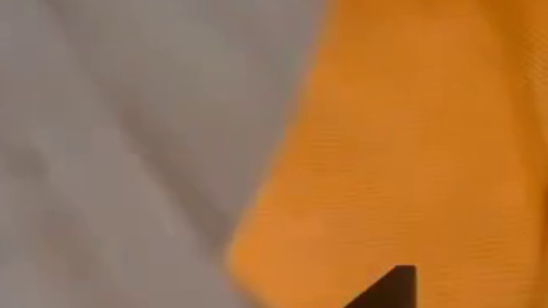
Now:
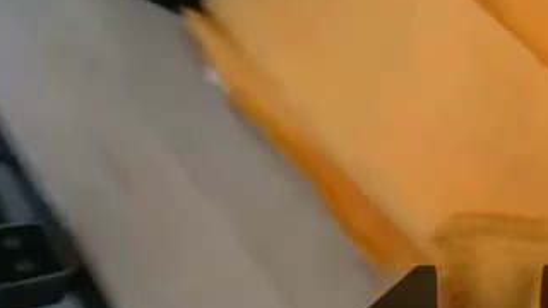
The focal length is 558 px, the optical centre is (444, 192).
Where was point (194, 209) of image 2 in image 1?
out of view
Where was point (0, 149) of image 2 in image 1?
out of view
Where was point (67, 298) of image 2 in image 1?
out of view
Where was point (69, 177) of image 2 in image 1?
out of view
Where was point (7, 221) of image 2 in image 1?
out of view
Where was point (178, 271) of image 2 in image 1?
out of view
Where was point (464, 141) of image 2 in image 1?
out of view
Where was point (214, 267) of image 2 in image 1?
out of view
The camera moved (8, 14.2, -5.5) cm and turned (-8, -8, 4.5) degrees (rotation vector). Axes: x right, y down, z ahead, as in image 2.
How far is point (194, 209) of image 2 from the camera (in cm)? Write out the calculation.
Same point in image 1: out of view, so can't triangulate
Depth by eye ≈ 29.6 cm
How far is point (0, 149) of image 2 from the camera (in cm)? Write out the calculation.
Same point in image 1: out of view, so can't triangulate
Depth by eye ≈ 37.4 cm
